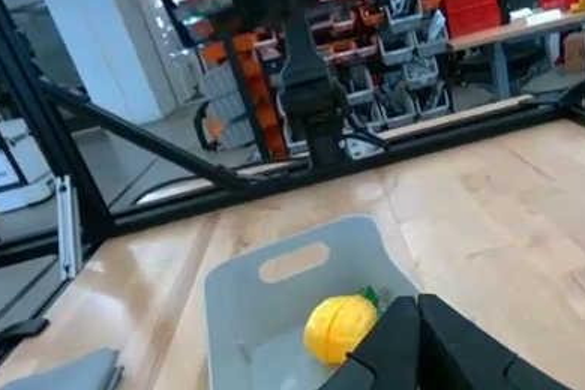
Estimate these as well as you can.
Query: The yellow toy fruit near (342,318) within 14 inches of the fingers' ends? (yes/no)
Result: yes
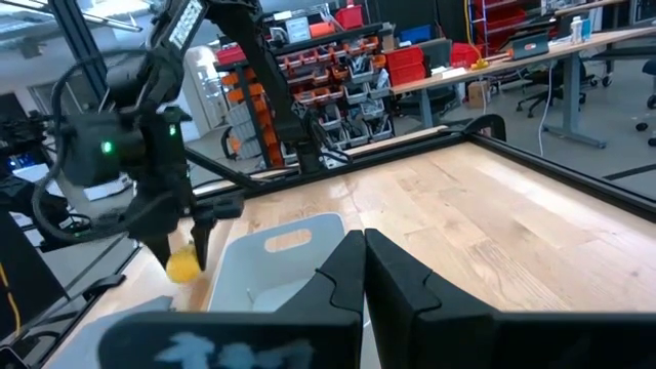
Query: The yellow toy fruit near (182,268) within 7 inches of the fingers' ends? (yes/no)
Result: no
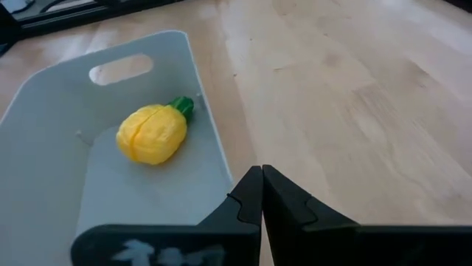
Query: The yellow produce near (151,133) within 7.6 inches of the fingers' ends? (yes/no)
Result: yes
